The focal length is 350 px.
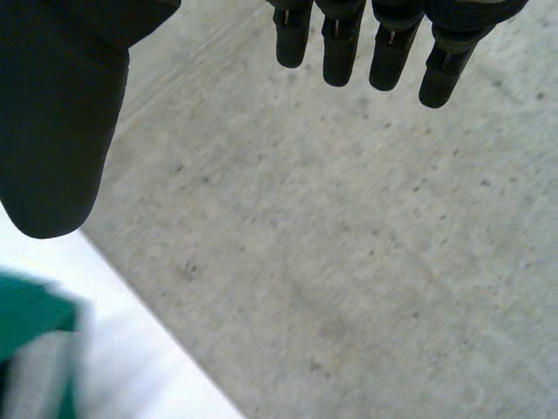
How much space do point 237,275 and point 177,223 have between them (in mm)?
106

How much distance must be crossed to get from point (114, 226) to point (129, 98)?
0.588 ft

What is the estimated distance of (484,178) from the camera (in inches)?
18.48

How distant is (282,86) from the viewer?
481 mm

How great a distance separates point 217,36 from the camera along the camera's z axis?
48.7cm

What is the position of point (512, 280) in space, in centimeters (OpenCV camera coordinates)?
(31.4, 9.8, 45.3)

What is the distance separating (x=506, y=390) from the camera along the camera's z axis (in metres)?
0.438

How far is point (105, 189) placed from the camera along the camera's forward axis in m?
0.462

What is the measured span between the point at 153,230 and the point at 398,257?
32.7 centimetres

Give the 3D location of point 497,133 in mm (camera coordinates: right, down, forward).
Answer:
(310, -103, 477)

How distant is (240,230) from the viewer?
457mm

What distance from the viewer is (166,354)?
0.396 metres

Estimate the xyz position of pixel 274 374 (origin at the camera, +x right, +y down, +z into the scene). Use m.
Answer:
(-0.002, 0.214, 0.439)

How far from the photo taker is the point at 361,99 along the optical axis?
481 mm

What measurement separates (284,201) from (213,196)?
9.6 cm

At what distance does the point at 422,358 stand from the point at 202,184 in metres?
0.367

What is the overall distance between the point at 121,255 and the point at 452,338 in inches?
17.62

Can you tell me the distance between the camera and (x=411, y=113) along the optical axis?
0.479 metres
